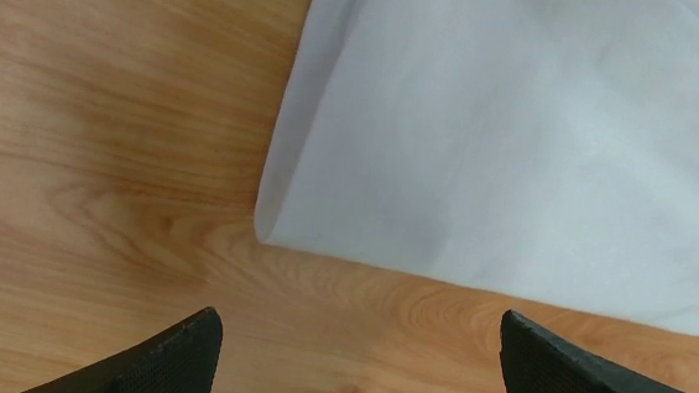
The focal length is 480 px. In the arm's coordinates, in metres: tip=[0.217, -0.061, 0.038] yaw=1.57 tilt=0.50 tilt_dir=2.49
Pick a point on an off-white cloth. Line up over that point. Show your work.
Off-white cloth: at (522, 127)
Where the gripper would land: (331, 279)
Error right in the picture ≈ 0.070 m
Error up in the picture ≈ 0.051 m
Picture right, in the arm's axes = (cos(yaw), sin(yaw)) = (cos(1.57), sin(1.57)) = (0.001, 1.000)
Picture up, in the arm's axes = (-sin(yaw), cos(yaw)) = (-1.000, 0.001)
Move = error right × picture right + error up × picture up = 0.070 × (0.001, 1.000) + 0.051 × (-1.000, 0.001) = (-0.051, 0.070) m
Goal = tip + move = (0.217, -0.061) + (-0.051, 0.070) = (0.166, 0.009) m
Length of the move = √((-0.051)² + 0.070²) = 0.087 m
Lined up before moving (within 0.02 m)? 0.087 ≥ 0.02, so no
